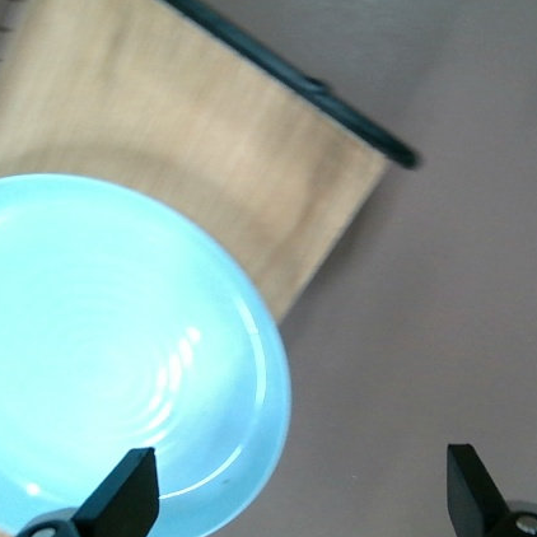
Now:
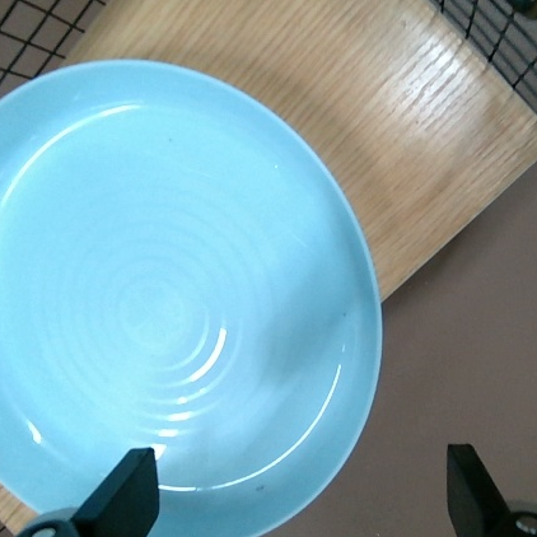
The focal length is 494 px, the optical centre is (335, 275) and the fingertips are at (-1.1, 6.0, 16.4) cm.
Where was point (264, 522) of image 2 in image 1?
[232, 508]
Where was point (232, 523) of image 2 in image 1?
[208, 515]
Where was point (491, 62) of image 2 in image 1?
[322, 109]
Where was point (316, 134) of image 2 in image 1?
[194, 196]
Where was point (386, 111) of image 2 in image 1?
[246, 165]
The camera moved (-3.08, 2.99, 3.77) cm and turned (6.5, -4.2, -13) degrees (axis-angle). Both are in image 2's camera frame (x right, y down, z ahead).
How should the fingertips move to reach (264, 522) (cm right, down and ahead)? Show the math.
Same point in image 1: (232, 508)
Lens distortion: small
Corrected for the turn = (232, 508) rotated by (-6.5, 4.2, 13) degrees = (206, 548)
Shift in x = 206 - 264 = -58 px
Pixels from centre = 206 - 335 = -129 px
Depth = (focal length * move right - pixels from centre * move ahead) / shift = (494 * (-3.08) - (-129) * 3.77) / (-58) = (-1521.52 - (-486.33)) / (-58) = -1035.19 / (-58) = 17.8 cm
Right of the camera = (x - centre x) * depth / focal length = (264 - 335) * 17.8 / 494 = -2.6 cm
Down from the camera = (y - centre y) * depth / focal length = (522 - 275) * 17.8 / 494 = 8.9 cm
From the fingertips = (right, down, depth) - fingertips = (-2.6, 8.9, 17.8) - (-1.1, 6.0, 16.4) = (-1.5, 2.9, 1.4) cm
If I closed now, would that point be between the fingertips? no
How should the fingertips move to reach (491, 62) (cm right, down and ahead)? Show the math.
Same point in image 1: (322, 109)
Lens distortion: small
Corrected for the turn = (322, 109) rotated by (-6.5, 4.2, 13) degrees = (388, 174)
Shift in y = 174 - 62 = 112 px
Pixels from centre = 174 - 275 = -101 px
Depth = (focal length * move down - pixels from centre * move ahead) / shift = (494 * 2.99 - (-101) * 3.77) / 112 = (1477.06 - (-380.77)) / 112 = 1857.83 / 112 = 16.6 cm
Right of the camera = (x - centre x) * depth / focal length = (491 - 335) * 16.6 / 494 = 5.2 cm
Down from the camera = (y - centre y) * depth / focal length = (62 - 275) * 16.6 / 494 = -7.2 cm
From the fingertips = (right, down, depth) - fingertips = (5.2, -7.2, 16.6) - (-1.1, 6.0, 16.4) = (6.3, -13.2, 0.2) cm
If I closed now, would that point be between the fingertips? no
